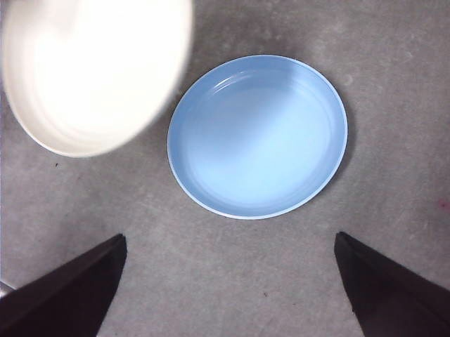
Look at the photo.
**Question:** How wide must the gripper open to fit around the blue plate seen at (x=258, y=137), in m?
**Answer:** ~0.199 m

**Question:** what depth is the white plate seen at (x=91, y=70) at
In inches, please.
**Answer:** ~11.9 in

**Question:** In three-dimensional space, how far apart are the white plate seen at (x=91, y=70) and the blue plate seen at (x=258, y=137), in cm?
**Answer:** ~18.7 cm

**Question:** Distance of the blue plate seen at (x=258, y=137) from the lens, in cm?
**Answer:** ~37.1 cm

